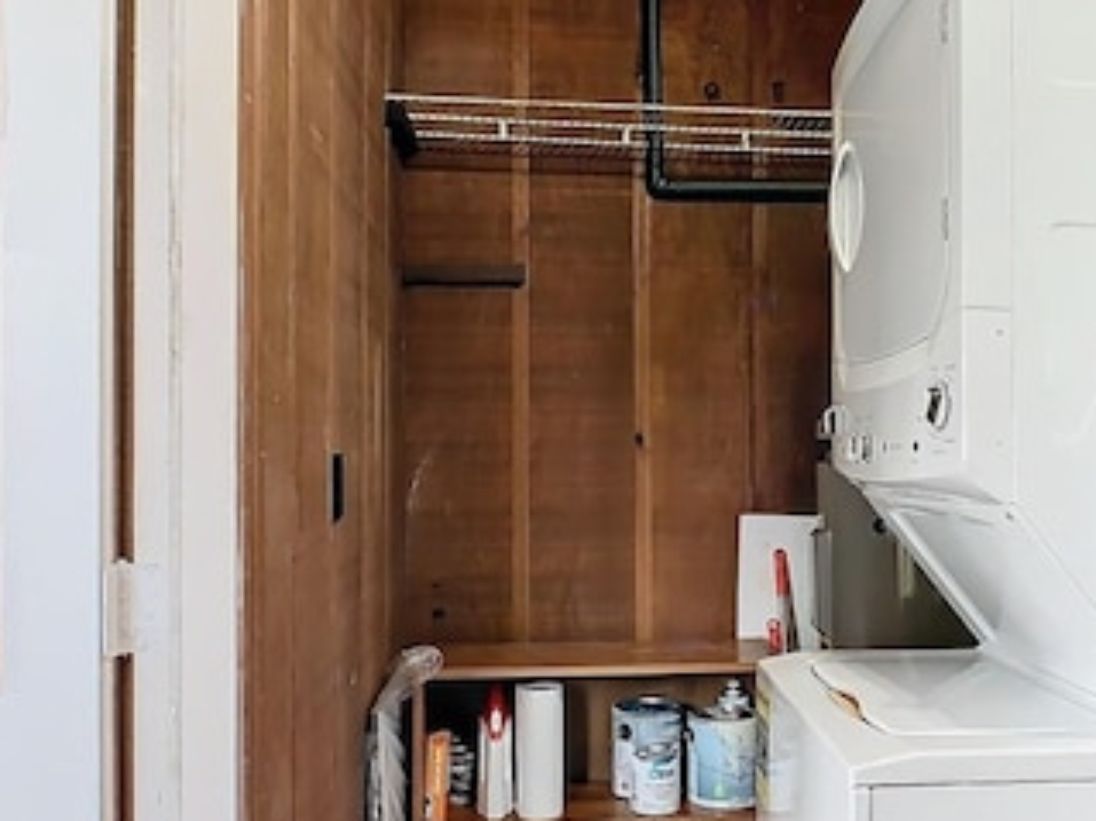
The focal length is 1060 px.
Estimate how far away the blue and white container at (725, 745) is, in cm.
247.9
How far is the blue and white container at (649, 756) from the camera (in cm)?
252.3
